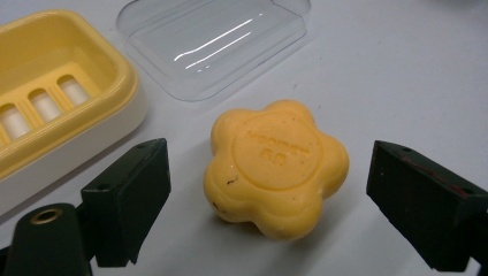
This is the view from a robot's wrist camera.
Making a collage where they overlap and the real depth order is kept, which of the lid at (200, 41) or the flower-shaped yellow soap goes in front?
the flower-shaped yellow soap
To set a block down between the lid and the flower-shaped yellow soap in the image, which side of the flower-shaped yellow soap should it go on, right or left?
left
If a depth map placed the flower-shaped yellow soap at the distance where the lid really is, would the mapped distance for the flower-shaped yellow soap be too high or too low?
too high
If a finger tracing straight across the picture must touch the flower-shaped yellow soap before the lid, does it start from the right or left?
right
